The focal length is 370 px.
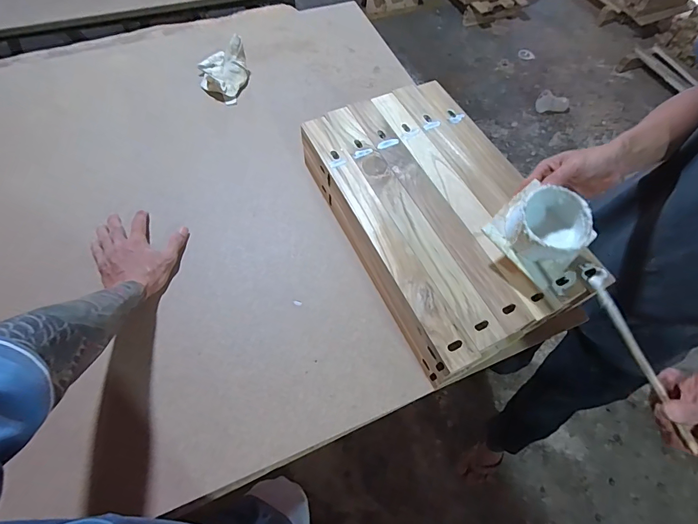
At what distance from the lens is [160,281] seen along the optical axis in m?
0.562

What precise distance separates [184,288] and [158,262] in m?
0.054

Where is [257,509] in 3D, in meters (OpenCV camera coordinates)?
(-0.144, 0.388, 0.587)

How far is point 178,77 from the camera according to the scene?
77.8 cm

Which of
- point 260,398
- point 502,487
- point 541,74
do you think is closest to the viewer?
point 260,398

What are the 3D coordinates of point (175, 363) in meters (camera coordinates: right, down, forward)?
(-0.240, 0.140, 0.516)

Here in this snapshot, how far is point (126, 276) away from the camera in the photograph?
0.545m

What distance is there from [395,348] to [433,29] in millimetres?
2465

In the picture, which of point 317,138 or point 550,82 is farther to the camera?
point 550,82

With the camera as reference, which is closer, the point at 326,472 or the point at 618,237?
the point at 618,237

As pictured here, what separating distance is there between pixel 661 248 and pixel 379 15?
2.409 m

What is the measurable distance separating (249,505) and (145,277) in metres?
0.392

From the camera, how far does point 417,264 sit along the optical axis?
50.5cm

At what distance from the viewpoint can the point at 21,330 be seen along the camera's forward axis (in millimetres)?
293

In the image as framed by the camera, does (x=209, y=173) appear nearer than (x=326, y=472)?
Yes

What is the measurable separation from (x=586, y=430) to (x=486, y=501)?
18.20 inches

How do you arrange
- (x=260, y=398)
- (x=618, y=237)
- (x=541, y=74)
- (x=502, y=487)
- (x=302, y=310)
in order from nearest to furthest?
(x=260, y=398), (x=302, y=310), (x=618, y=237), (x=502, y=487), (x=541, y=74)

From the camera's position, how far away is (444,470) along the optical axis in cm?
126.5

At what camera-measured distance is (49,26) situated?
0.904 m

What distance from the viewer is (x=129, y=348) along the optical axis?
20.65 inches

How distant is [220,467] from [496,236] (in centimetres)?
45.3

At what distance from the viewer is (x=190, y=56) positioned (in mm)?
800

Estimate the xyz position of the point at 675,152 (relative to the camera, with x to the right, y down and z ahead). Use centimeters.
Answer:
(47.2, -15.8, 54.1)
